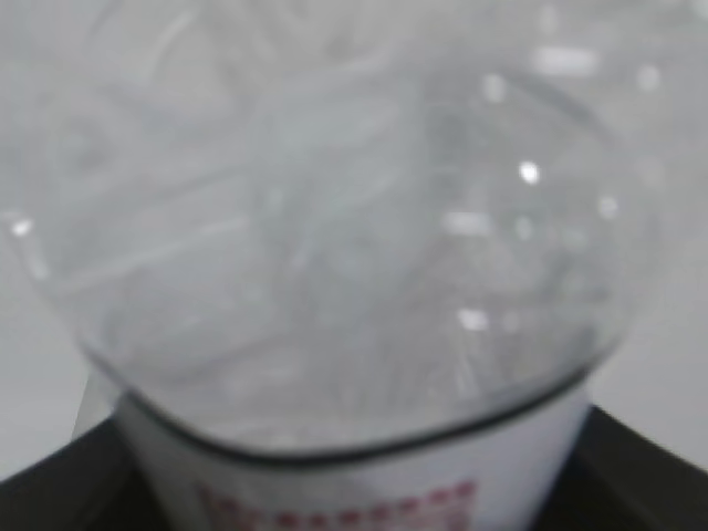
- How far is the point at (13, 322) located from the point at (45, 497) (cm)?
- 31.7 cm
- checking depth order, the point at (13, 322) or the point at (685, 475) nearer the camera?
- The point at (685, 475)
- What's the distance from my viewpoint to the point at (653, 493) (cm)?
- 6.5 cm
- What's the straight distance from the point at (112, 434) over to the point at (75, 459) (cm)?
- 0.7 cm
